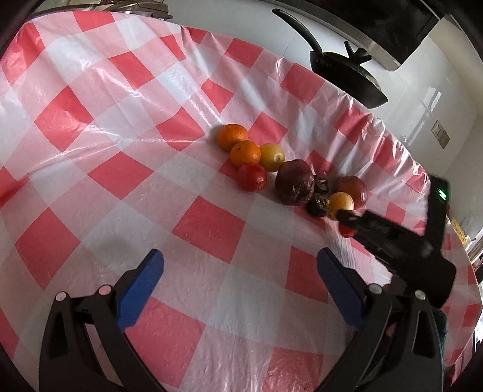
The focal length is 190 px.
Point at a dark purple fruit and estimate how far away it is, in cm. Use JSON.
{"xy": [295, 186], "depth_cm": 22.2}
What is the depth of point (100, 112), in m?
0.143
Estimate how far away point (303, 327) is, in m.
0.130
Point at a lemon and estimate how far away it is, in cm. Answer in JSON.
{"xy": [272, 156], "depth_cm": 26.0}
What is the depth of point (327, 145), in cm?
29.4
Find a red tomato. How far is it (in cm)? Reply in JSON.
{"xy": [252, 177], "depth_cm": 21.6}
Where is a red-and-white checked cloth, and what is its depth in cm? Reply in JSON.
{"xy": [208, 223], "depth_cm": 17.4}
